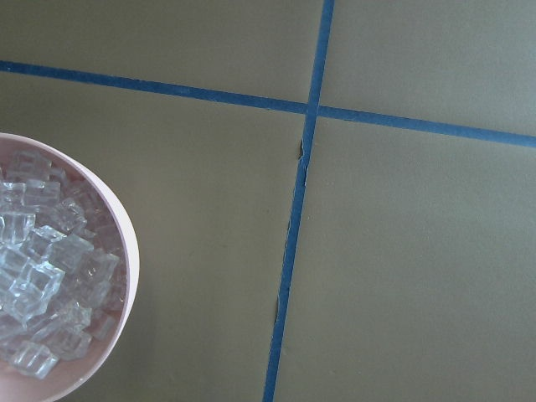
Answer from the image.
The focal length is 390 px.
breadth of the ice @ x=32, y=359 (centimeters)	3.0
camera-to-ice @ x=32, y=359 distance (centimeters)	31.1
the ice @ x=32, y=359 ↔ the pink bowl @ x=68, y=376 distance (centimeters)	3.7
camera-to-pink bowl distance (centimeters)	30.1
